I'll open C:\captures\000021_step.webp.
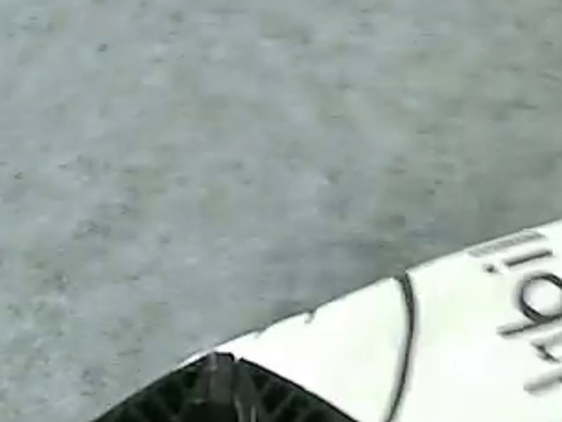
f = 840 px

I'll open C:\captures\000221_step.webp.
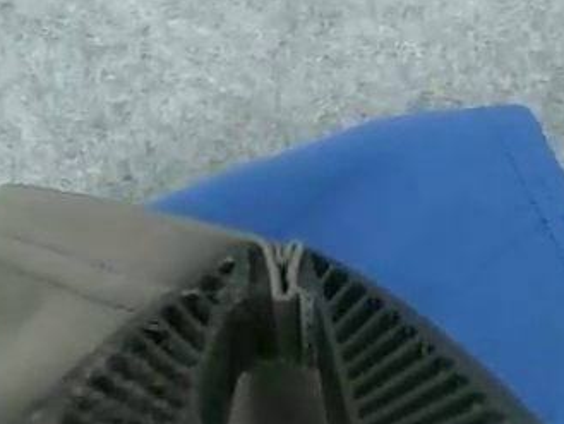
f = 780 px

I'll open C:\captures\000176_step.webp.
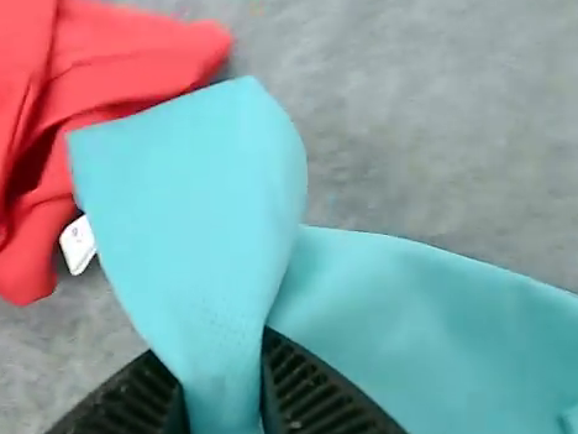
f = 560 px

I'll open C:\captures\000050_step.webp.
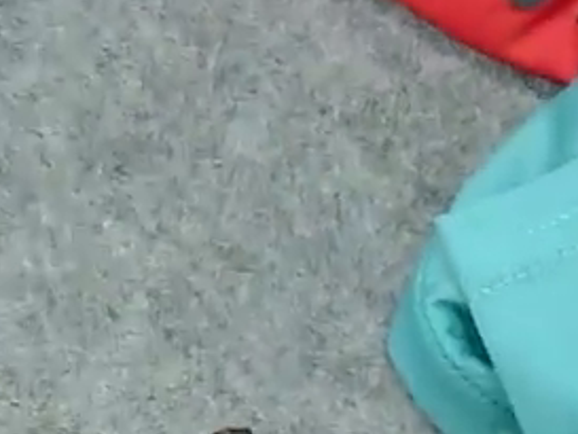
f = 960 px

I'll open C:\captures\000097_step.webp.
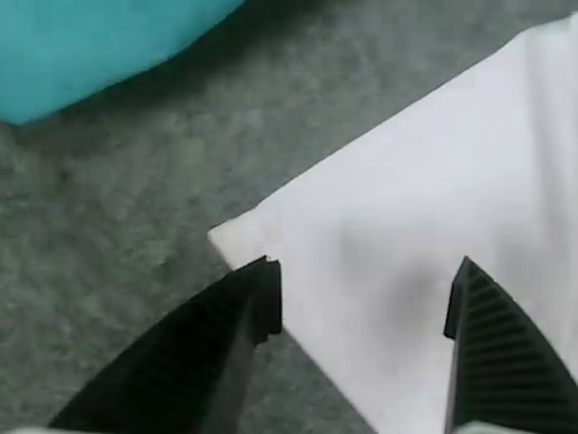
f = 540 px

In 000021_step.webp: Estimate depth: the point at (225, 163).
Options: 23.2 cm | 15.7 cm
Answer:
23.2 cm
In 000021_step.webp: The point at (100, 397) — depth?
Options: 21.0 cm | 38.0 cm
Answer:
21.0 cm
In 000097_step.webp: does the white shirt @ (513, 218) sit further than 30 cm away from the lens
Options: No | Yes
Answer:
No
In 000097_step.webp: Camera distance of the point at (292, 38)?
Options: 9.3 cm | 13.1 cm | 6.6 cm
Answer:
13.1 cm
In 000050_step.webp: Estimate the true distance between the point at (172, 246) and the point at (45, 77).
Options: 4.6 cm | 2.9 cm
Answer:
4.6 cm
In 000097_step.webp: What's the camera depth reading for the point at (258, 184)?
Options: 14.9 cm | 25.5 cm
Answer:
14.9 cm
